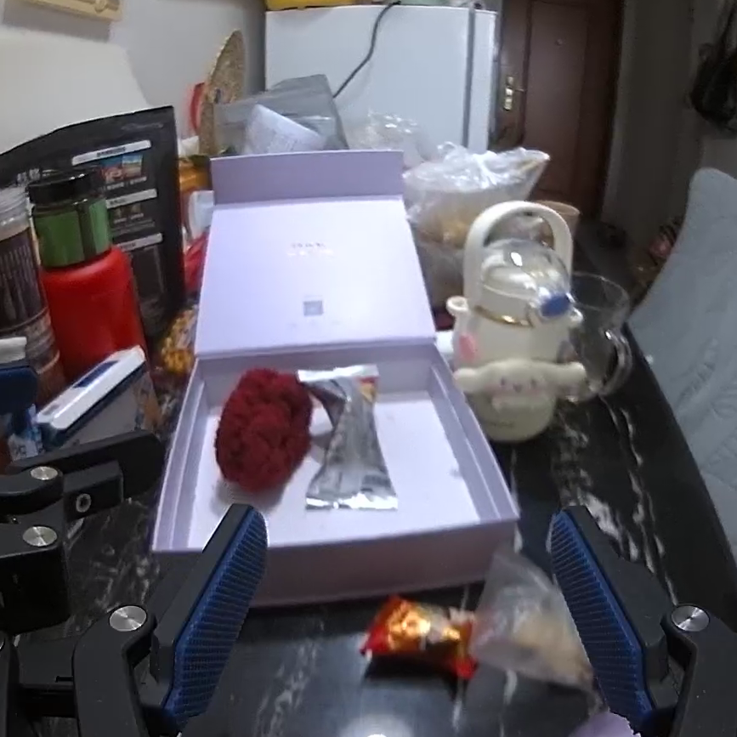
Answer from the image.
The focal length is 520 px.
Query: If a loop walks image rows from top to bottom, which of the red snack packet located at column 412, row 630 or the silver foil packet located at column 351, row 480 does it hit first?
Result: The silver foil packet
Query: Scanning this photo from top to bottom, which do you reach first, the silver foil packet located at column 351, row 480 or the white character kettle located at column 516, row 315?
Result: The white character kettle
